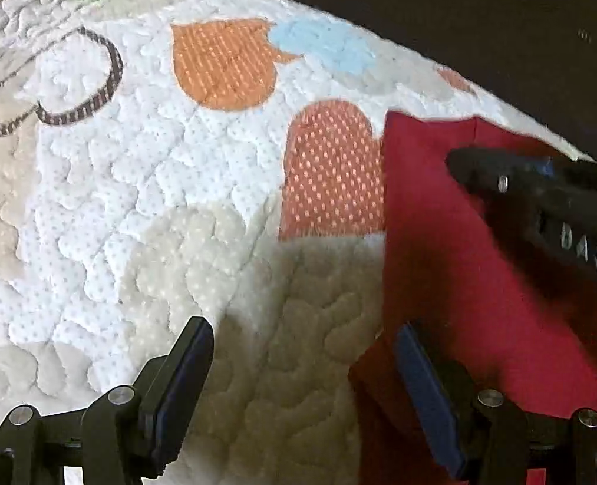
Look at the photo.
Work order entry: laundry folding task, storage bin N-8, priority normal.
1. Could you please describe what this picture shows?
A robot gripper's dark fingers are over a red piece of fabric lying on a white quilted cover printed with colourful shapes.
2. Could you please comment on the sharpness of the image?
Somewhat soft and grainy
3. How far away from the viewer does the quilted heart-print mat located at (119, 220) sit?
0.154 m
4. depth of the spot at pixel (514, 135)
0.203 m
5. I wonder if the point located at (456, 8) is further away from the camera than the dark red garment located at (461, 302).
yes
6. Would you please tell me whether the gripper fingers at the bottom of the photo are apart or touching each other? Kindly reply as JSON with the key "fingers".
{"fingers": "apart"}
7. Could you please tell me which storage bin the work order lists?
The work order lists storage bin N-8.
